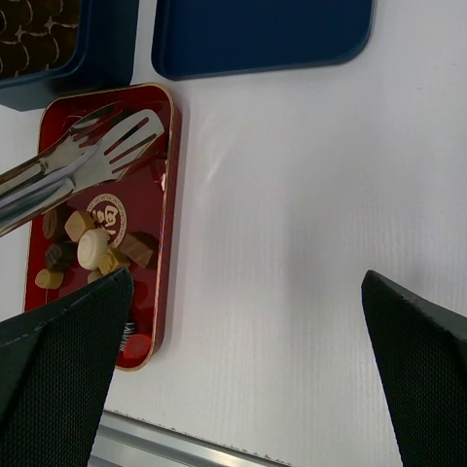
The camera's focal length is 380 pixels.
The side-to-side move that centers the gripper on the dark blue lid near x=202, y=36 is 4.0 cm to the left.
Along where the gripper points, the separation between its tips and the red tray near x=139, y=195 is 16.0 cm.
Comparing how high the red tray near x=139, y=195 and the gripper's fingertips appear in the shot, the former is higher.
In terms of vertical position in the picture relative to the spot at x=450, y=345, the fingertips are further up.
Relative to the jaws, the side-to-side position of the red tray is 9.8 cm to the left.
